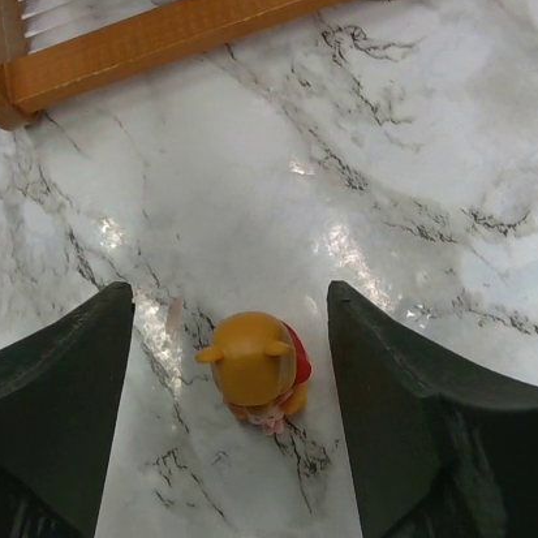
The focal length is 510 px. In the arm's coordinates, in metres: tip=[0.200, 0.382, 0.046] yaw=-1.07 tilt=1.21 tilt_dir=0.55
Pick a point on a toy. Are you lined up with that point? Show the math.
Toy: at (258, 358)
Where the gripper would land if lowered straight down: (244, 314)
Error right in the image ≈ 0.010 m
Error up in the image ≈ -0.019 m
Image right, in the arm's axes = (cos(yaw), sin(yaw)) = (cos(-1.07), sin(-1.07)) = (0.480, -0.877)
Image up, in the arm's axes = (-sin(yaw), cos(yaw)) = (0.877, 0.480)
Move = error right · image right + error up · image up = 0.010 · (0.480, -0.877) + (-0.019) · (0.877, 0.480) = (-0.012, -0.018) m
Goal = tip + move = (0.200, 0.382) + (-0.012, -0.018) = (0.188, 0.364) m
Distance to move = √((-0.012)² + (-0.018)²) = 0.022 m
Lined up (within 0.02 m)? 0.022 ≥ 0.02, so no
